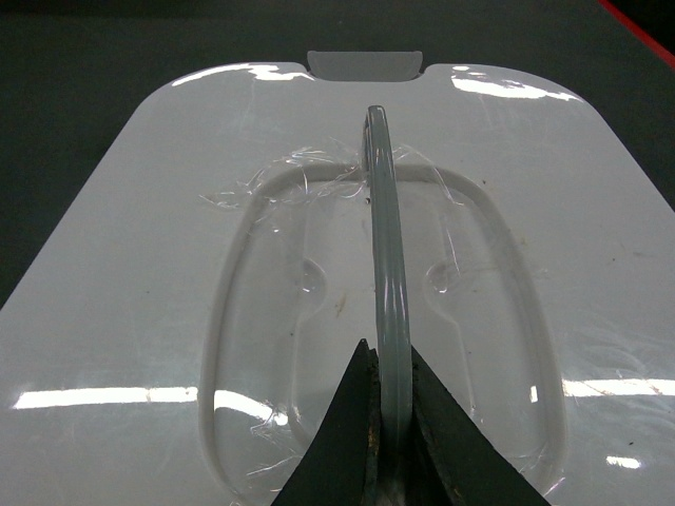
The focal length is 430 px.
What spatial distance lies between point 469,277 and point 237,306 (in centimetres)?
7.6

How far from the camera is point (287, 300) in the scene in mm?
135

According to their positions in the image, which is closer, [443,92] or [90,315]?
[90,315]

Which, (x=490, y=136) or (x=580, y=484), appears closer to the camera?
(x=580, y=484)

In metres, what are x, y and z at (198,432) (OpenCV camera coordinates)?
(-0.036, 0.042, 0.105)

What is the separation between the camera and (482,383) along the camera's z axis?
119 mm

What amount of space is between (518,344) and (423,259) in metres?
0.041

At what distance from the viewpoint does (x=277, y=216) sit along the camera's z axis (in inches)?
6.29

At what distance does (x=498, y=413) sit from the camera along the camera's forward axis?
113 mm

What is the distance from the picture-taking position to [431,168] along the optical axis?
17.5 centimetres

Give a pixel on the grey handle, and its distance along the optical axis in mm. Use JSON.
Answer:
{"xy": [386, 263], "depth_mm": 86}

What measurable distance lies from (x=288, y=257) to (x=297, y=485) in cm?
9.4

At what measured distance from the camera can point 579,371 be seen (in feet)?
0.389

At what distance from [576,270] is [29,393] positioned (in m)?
0.167

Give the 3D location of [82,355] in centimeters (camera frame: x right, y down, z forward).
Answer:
(-7.4, 2.6, 11.9)

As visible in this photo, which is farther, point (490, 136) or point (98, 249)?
point (490, 136)

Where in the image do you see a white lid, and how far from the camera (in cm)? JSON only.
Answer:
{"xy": [128, 263], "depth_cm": 14.1}

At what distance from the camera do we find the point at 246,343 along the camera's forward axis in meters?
0.125

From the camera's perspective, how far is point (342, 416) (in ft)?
0.237
